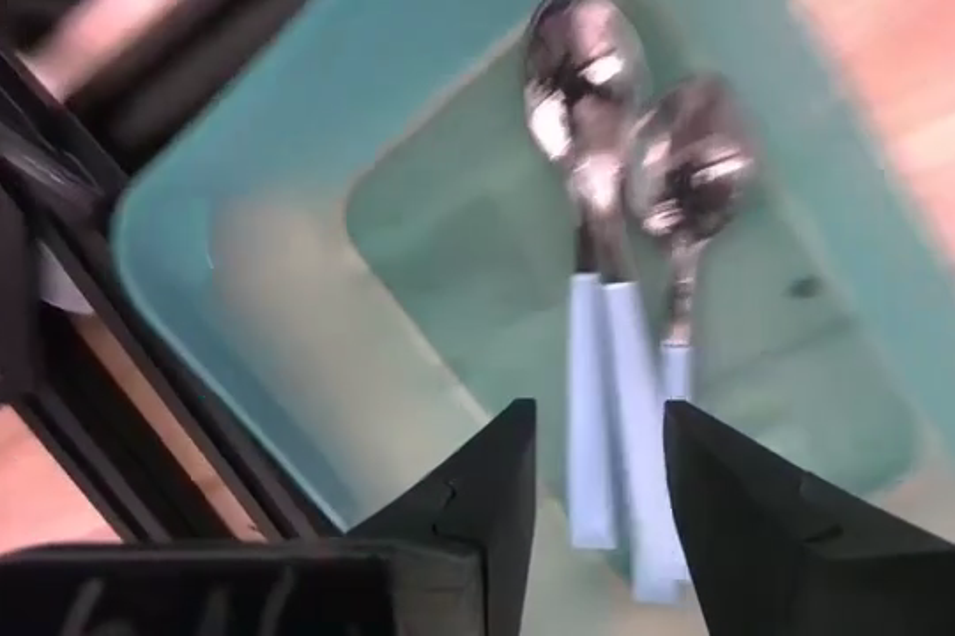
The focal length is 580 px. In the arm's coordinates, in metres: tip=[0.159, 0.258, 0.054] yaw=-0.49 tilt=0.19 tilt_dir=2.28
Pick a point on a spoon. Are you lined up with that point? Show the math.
Spoon: pixel (586, 69)
Where the gripper would land: (620, 342)
Offset right in the picture ≈ -0.011 m
Offset up in the picture ≈ 0.069 m
Picture right, in the arm's axes = (cos(yaw), sin(yaw)) = (cos(-0.49), sin(-0.49)) = (0.882, -0.471)
Picture up, in the arm's axes = (-sin(yaw), cos(yaw)) = (0.471, 0.882)
Move = offset right · picture right + offset up · picture up = -0.011 · (0.882, -0.471) + 0.069 · (0.471, 0.882) = (0.023, 0.066) m
Goal = tip + move = (0.159, 0.258) + (0.023, 0.066) = (0.182, 0.324) m
Distance to move = √(0.023² + 0.066²) = 0.070 m
Lined up (within 0.02 m)? 0.070 ≥ 0.02, so no
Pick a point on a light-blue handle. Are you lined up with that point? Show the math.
Light-blue handle: pixel (589, 447)
Where the gripper would land: (620, 342)
Offset right in the picture ≈ -0.009 m
Offset up in the picture ≈ -0.033 m
Picture right, in the arm's axes = (cos(yaw), sin(yaw)) = (cos(-0.49), sin(-0.49)) = (0.882, -0.471)
Picture up, in the arm's axes = (-sin(yaw), cos(yaw)) = (0.471, 0.882)
Move = offset right · picture right + offset up · picture up = -0.009 · (0.882, -0.471) + (-0.033) · (0.471, 0.882) = (-0.023, -0.025) m
Goal = tip + move = (0.159, 0.258) + (-0.023, -0.025) = (0.136, 0.233) m
Distance to move = √((-0.023)² + (-0.025)²) = 0.034 m
Lined up (within 0.02 m)? 0.034 ≥ 0.02, so no
